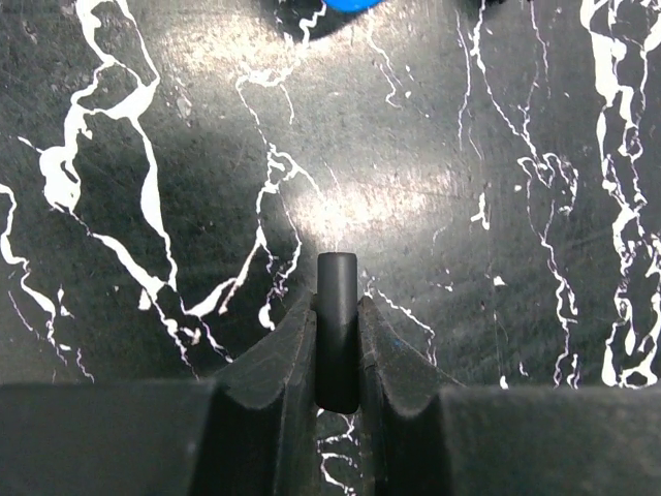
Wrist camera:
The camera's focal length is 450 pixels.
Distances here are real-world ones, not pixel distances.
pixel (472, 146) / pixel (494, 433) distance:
16.7 cm
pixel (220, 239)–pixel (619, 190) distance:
18.5 cm
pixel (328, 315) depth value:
11.8 cm
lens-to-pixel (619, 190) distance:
20.8 cm
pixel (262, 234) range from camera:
16.9 cm
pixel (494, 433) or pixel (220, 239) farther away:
pixel (220, 239)
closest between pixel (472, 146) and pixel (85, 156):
pixel (85, 156)
